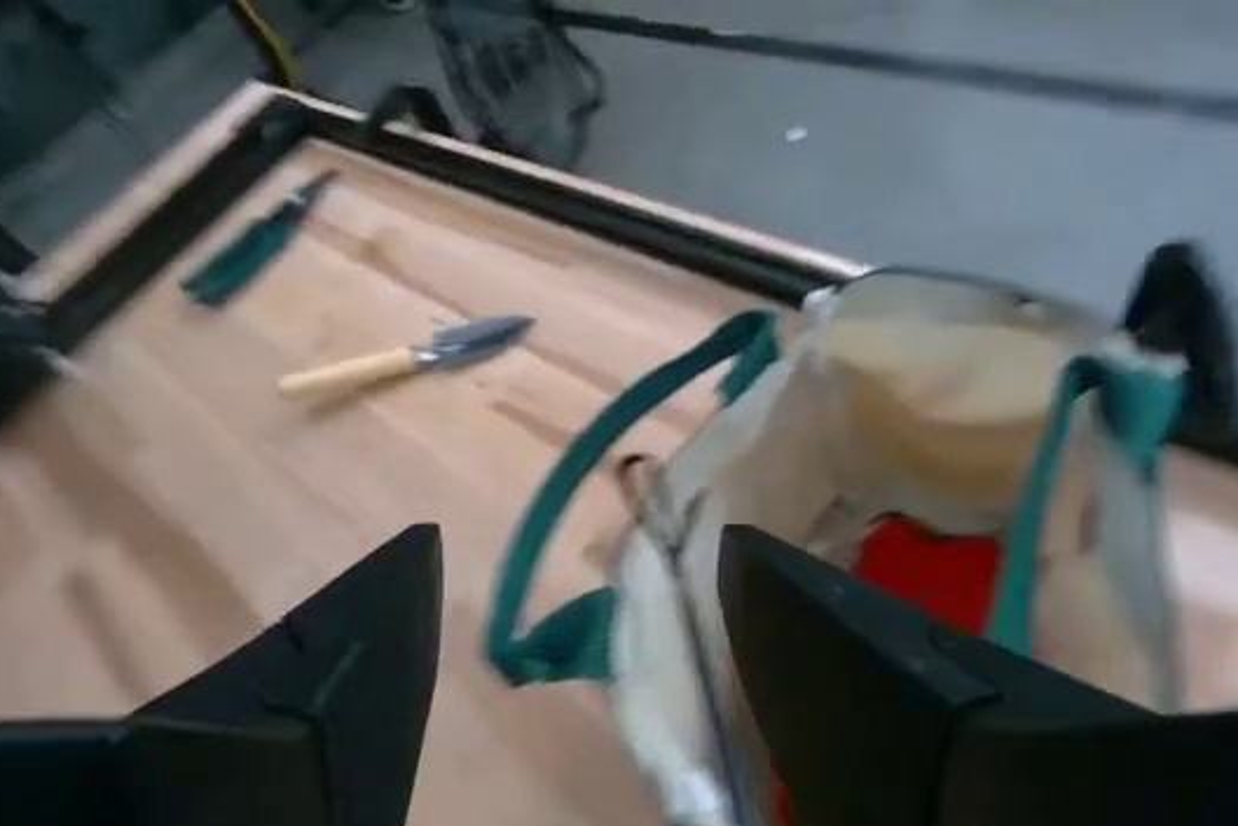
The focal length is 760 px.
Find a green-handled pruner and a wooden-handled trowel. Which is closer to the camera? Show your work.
Green-handled pruner: pixel (244, 256), depth ≈ 64.5 cm
Wooden-handled trowel: pixel (473, 340), depth ≈ 49.8 cm
Compare the depths: 49.8 < 64.5
Closer: wooden-handled trowel
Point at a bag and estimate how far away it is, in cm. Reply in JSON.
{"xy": [958, 410], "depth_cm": 26.8}
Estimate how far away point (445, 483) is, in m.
0.448
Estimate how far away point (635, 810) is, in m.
0.317
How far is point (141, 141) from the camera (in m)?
3.026
